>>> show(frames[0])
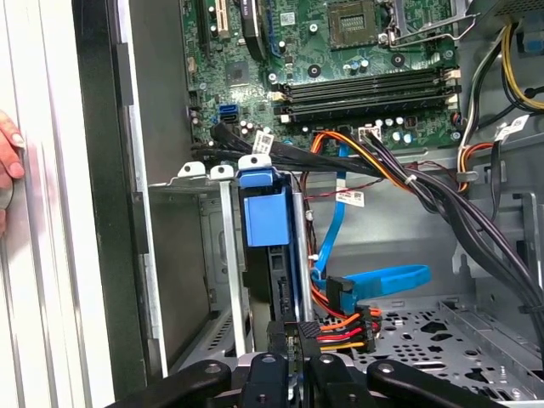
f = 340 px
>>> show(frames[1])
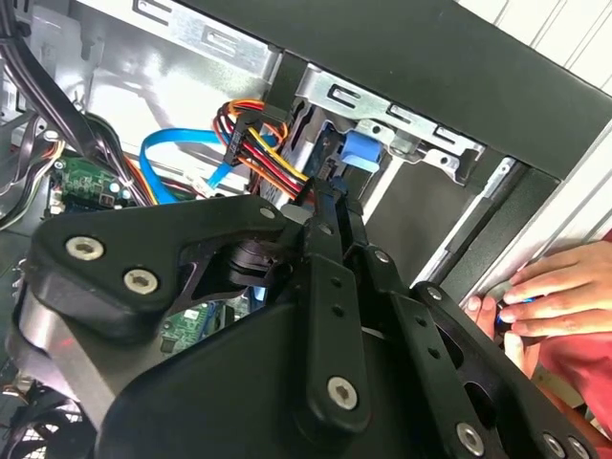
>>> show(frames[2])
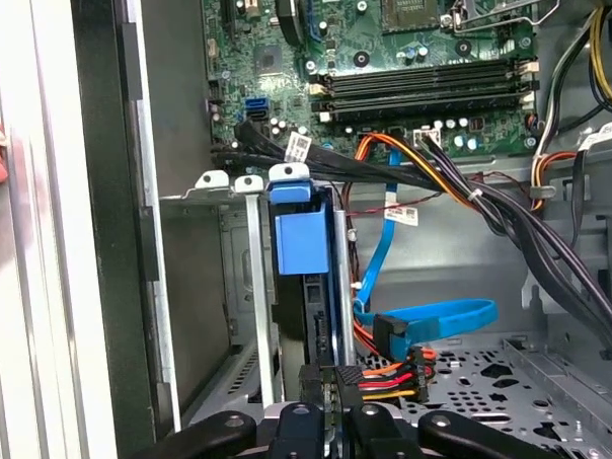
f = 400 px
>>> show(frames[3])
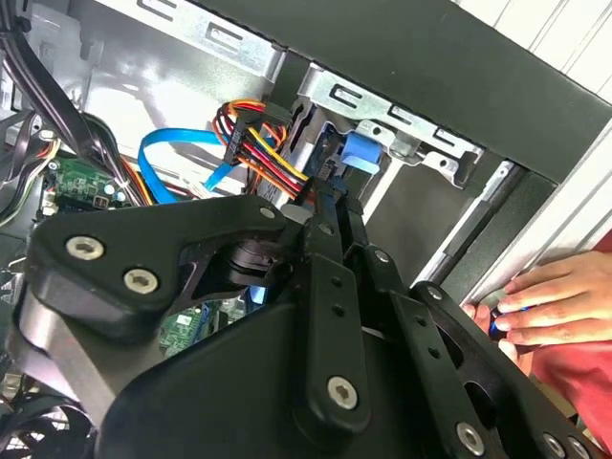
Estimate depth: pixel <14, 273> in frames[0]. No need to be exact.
0.37 meters
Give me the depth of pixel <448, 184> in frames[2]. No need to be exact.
0.25 meters
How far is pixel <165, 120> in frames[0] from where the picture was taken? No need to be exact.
0.25 meters
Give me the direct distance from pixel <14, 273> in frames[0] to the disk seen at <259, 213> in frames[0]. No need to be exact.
0.35 meters
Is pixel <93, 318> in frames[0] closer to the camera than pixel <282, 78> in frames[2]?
no
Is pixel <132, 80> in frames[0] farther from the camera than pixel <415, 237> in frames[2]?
no
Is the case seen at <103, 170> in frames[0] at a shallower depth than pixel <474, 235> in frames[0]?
yes
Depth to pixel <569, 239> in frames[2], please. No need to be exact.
0.24 meters
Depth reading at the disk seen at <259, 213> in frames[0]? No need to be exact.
0.18 meters
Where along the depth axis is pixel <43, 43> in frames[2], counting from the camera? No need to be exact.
0.35 meters
